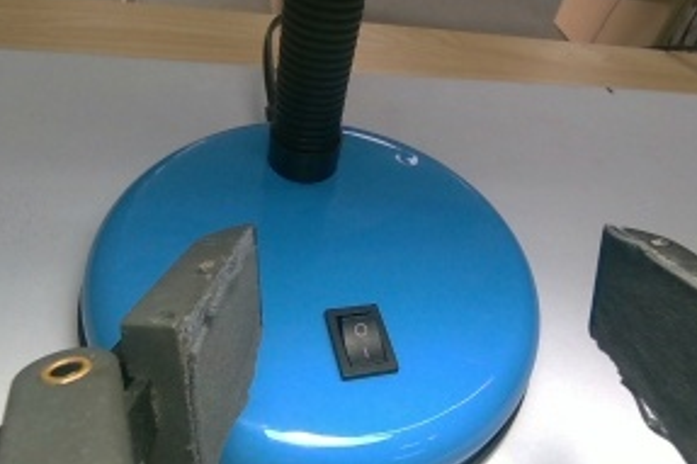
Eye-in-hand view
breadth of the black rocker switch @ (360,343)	1.4 cm.
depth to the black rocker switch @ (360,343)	13.8 cm.
